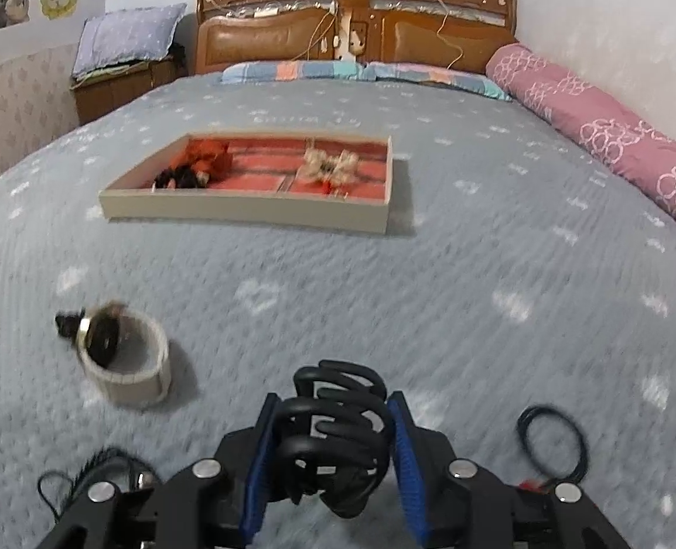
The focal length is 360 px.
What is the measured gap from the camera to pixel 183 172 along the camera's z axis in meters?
0.404

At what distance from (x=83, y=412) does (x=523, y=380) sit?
0.278 meters

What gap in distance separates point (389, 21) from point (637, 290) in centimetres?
187.7

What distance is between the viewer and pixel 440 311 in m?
0.255

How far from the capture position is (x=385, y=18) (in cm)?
156.6

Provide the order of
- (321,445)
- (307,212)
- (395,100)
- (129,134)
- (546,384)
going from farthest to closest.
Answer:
1. (395,100)
2. (129,134)
3. (307,212)
4. (546,384)
5. (321,445)

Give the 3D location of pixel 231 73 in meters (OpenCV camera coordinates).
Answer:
(-0.463, -0.905, 1.380)

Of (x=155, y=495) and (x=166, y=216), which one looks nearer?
(x=155, y=495)

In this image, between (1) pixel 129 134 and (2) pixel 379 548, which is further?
(1) pixel 129 134

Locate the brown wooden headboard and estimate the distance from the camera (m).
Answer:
[355, 34], 1.602 m

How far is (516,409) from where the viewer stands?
183 millimetres

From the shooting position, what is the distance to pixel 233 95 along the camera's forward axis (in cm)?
108.7

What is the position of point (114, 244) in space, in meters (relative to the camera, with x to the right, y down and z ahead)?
(-0.232, -0.036, 0.325)

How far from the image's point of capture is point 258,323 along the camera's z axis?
0.243 m

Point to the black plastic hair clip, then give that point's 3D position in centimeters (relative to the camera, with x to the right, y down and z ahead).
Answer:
(334, 425), at (-0.1, 3.9, 8.8)

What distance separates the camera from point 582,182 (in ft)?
1.723

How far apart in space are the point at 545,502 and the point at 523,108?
1550mm

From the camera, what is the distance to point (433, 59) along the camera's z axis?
1.598 m

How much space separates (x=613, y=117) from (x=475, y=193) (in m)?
0.777
